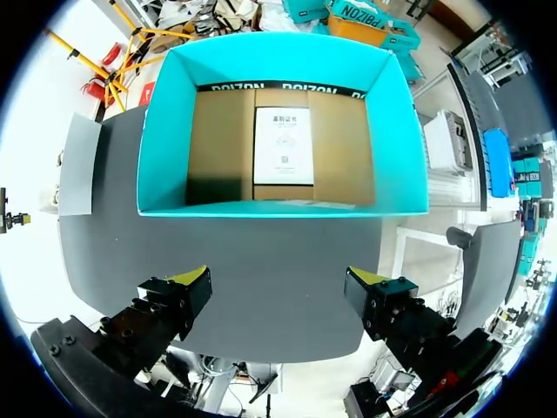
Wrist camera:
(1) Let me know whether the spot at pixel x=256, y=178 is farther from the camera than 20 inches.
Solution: No.
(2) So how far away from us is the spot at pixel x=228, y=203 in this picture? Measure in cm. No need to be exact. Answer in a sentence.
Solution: The spot at pixel x=228, y=203 appears at a camera distance of 31 centimetres.
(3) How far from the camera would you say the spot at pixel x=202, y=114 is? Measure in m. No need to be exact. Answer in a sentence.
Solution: The camera is separated from the spot at pixel x=202, y=114 by 0.34 metres.
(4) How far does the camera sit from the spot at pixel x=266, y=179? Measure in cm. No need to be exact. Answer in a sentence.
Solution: The estimated depth of the spot at pixel x=266, y=179 from the camera is 35 centimetres.
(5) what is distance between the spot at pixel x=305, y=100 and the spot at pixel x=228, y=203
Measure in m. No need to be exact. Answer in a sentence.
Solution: The estimated distance from the spot at pixel x=228, y=203 to the spot at pixel x=305, y=100 is 0.26 metres.
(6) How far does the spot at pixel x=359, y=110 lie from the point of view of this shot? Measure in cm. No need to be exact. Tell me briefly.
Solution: The depth of the spot at pixel x=359, y=110 is 34 centimetres.
